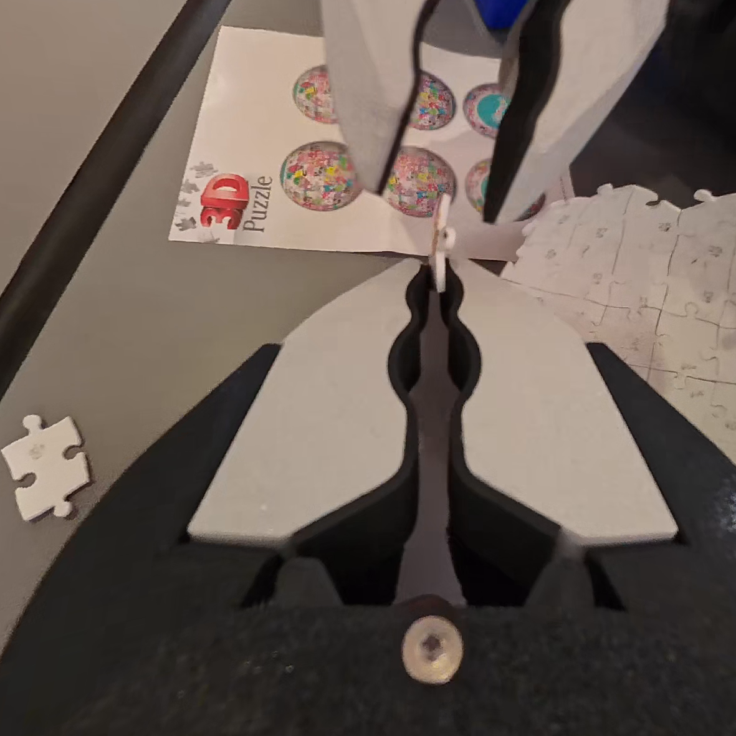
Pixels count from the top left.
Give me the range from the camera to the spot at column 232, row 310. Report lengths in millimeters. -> 244 millimeters
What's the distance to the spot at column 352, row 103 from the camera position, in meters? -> 0.096 meters
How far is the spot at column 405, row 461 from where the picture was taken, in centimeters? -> 7.5 centimeters
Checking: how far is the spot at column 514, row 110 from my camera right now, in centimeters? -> 10.0 centimeters
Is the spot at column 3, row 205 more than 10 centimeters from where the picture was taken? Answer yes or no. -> Yes
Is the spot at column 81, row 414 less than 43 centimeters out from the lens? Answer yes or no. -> Yes
